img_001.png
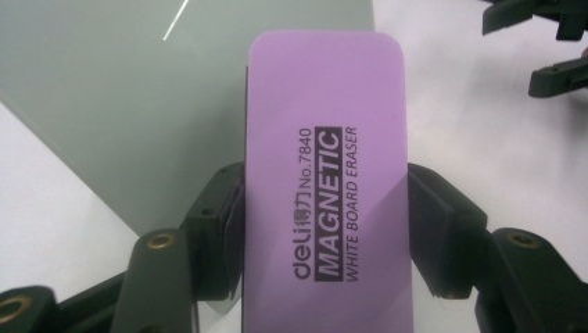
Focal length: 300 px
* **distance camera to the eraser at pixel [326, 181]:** 3 inches
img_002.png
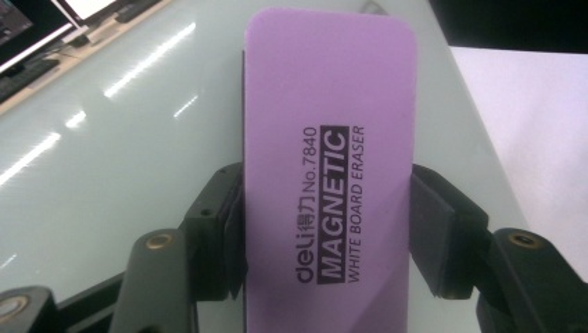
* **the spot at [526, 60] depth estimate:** 16 inches
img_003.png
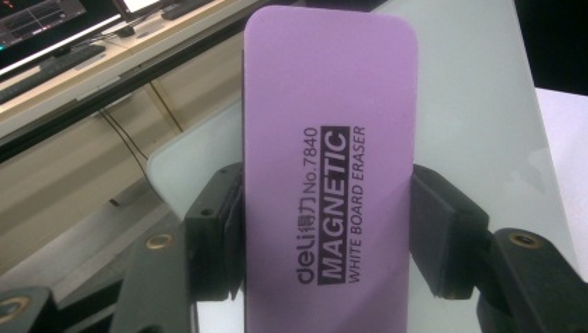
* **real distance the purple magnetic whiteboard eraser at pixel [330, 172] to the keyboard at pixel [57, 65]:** 65 inches
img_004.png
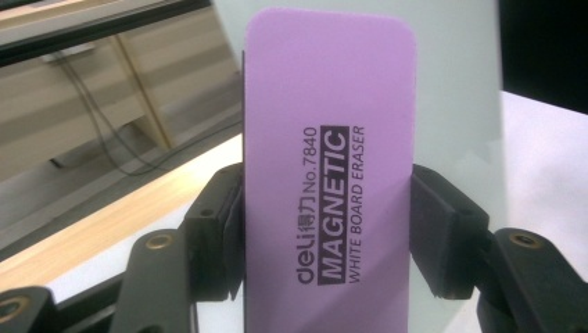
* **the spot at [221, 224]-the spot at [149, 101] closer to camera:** The spot at [221, 224]
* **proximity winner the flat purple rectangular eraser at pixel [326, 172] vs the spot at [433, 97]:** The flat purple rectangular eraser at pixel [326, 172]
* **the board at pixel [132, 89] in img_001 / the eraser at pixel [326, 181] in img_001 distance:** 3 inches
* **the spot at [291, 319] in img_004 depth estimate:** 3 inches
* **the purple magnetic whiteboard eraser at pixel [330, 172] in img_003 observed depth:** 3 inches
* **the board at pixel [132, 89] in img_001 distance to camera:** 4 inches
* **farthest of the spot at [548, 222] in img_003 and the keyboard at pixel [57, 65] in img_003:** The keyboard at pixel [57, 65] in img_003
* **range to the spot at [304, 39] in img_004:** 3 inches
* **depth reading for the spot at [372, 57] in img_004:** 3 inches
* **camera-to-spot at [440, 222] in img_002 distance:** 3 inches
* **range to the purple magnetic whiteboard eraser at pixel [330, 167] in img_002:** 3 inches
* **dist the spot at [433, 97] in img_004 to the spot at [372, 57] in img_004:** 6 inches
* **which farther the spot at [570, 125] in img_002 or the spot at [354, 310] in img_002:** The spot at [570, 125] in img_002
